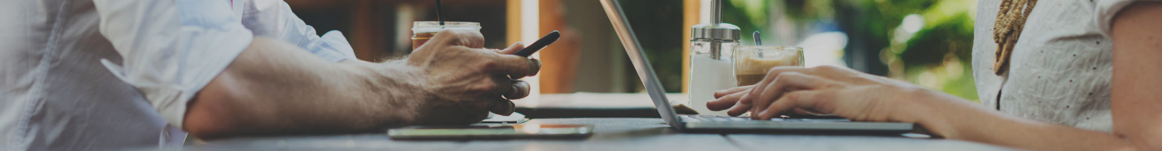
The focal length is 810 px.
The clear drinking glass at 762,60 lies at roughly 89.2 cm from the camera.
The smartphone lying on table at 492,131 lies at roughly 53.0 cm from the camera.
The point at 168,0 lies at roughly 59.7 cm from the camera.
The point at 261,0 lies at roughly 100.9 cm from the camera.
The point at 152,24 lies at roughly 58.8 cm from the camera.
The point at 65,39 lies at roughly 68.2 cm from the camera.
